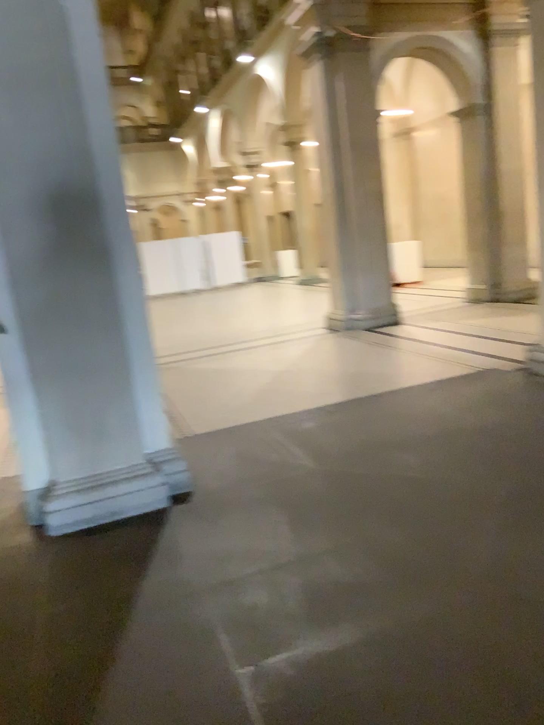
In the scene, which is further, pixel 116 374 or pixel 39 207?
pixel 116 374

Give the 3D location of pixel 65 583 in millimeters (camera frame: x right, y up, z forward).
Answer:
(-1013, -1128, 2971)

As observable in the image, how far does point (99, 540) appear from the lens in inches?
133

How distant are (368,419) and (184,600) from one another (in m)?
2.52

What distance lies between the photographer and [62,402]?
355 centimetres

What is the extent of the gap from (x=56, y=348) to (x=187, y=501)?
1.22 metres

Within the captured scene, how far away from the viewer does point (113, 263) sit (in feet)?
11.6

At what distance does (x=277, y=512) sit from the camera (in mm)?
3459

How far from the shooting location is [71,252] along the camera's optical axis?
3443mm

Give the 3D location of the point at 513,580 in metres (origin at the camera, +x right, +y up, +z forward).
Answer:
(1.02, -0.95, 2.54)

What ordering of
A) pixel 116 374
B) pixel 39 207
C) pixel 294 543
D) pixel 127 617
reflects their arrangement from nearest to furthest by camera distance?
pixel 127 617
pixel 294 543
pixel 39 207
pixel 116 374

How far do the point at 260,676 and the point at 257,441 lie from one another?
256cm

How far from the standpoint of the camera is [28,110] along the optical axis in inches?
128

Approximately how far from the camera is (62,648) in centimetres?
247

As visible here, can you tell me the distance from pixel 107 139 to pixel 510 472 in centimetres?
308

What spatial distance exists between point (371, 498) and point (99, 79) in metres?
2.88

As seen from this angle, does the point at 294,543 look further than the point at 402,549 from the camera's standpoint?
Yes

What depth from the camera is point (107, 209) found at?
3578 millimetres

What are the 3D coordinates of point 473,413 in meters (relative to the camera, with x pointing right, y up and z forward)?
(1.56, -0.46, 4.65)

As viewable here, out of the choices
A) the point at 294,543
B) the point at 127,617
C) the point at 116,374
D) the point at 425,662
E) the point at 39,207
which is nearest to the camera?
the point at 425,662

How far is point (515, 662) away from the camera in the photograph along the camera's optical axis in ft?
6.84

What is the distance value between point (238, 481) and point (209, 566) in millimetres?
1050

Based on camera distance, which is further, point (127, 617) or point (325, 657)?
point (127, 617)
